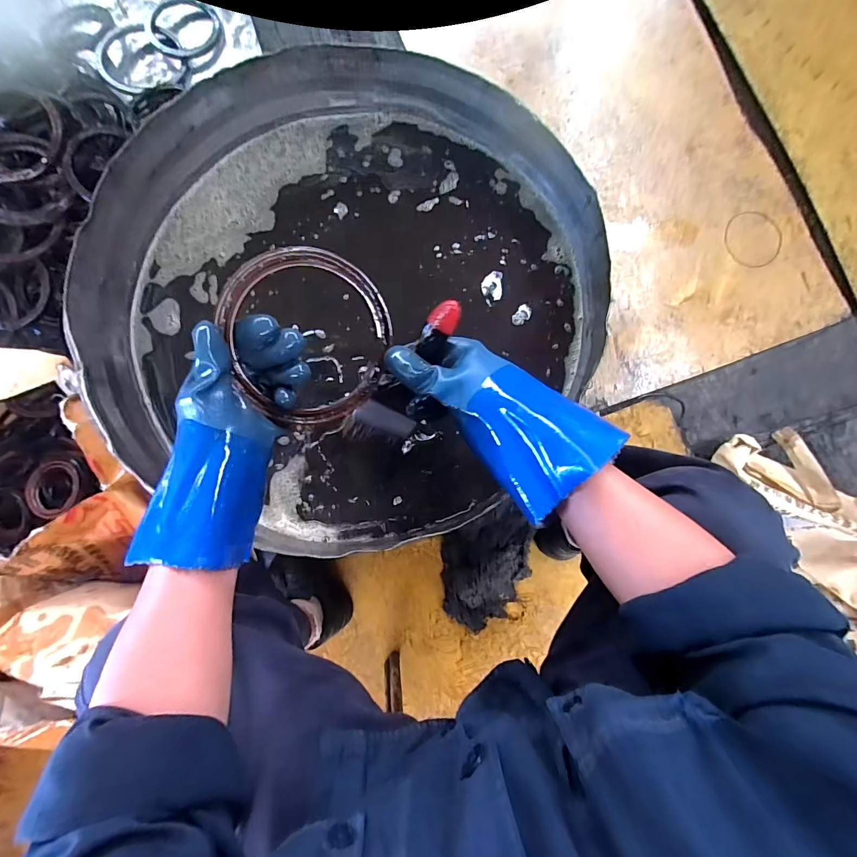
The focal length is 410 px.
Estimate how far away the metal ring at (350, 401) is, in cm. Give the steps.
Edge pixels: (303, 245), (303, 428)
Actual size ≈ 16.4 cm
Size in the image = 428 - 245 = 183 px
Depth = focal length * actual size / size in the image = 410 * 16.4 / 183 = 36.7 cm
